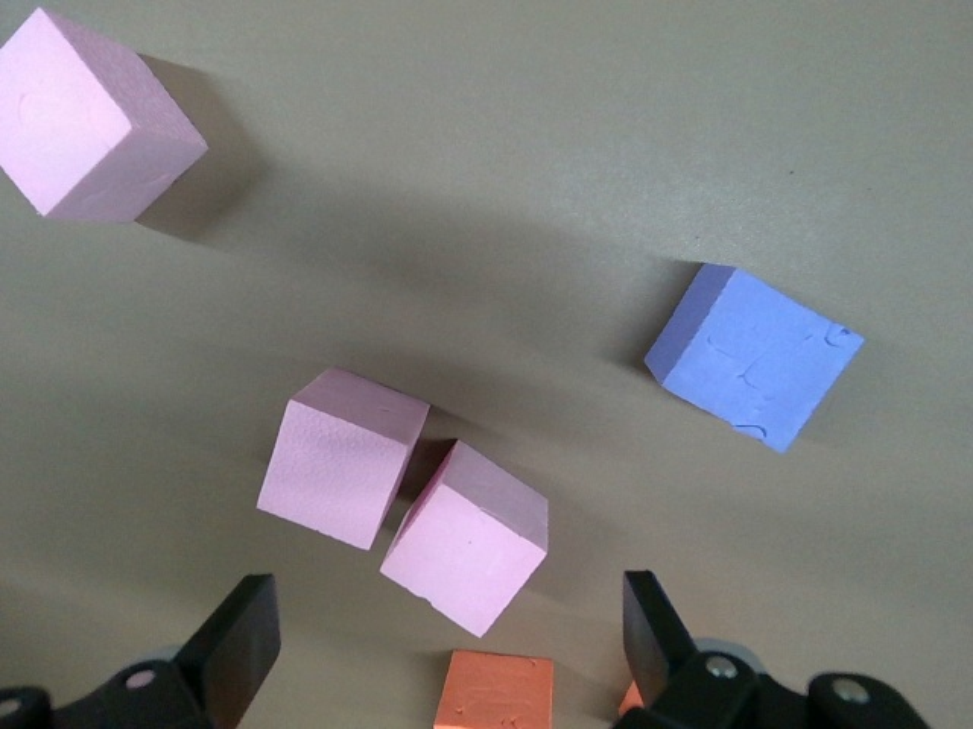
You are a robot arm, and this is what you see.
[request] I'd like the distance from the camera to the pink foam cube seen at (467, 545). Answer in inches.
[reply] 11.0 in.
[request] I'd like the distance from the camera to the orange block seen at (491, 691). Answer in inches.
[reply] 13.0 in.
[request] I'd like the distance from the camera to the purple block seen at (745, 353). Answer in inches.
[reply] 9.7 in.
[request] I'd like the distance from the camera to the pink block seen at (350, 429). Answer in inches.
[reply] 10.6 in.
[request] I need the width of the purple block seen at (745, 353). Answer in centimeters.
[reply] 7.5 cm.
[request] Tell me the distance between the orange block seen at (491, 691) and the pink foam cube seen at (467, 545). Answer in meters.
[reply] 0.112 m.
